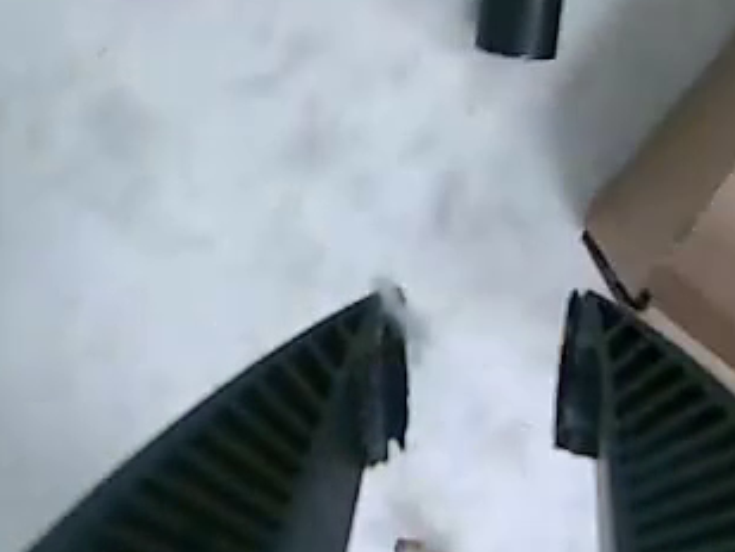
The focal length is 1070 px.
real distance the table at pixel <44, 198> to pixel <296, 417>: 5.7 in
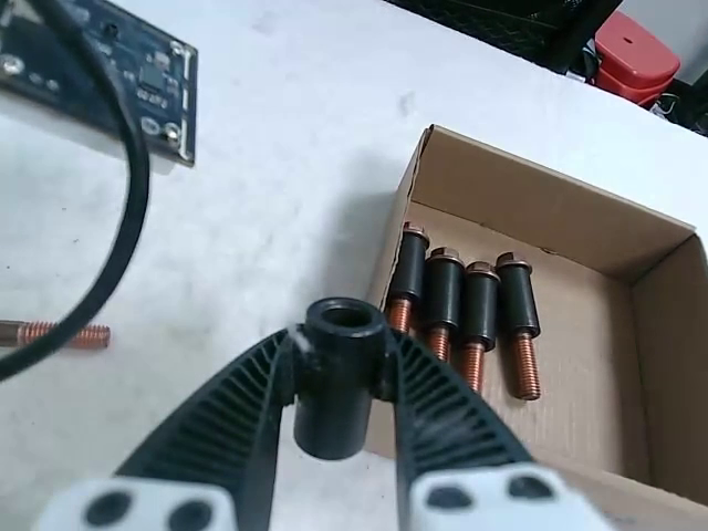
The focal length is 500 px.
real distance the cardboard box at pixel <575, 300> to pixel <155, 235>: 8.5 in
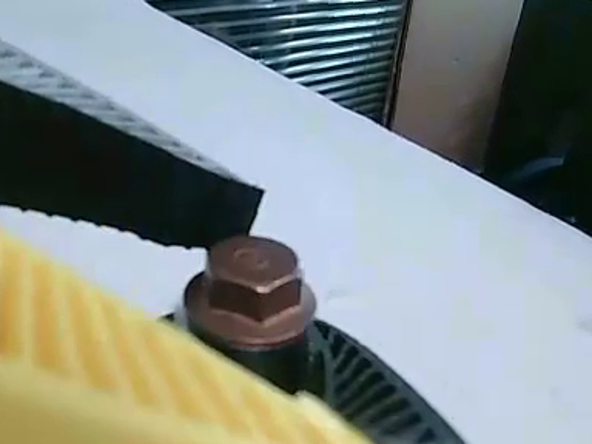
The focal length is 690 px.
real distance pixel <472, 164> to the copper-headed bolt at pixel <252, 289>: 56.5 in
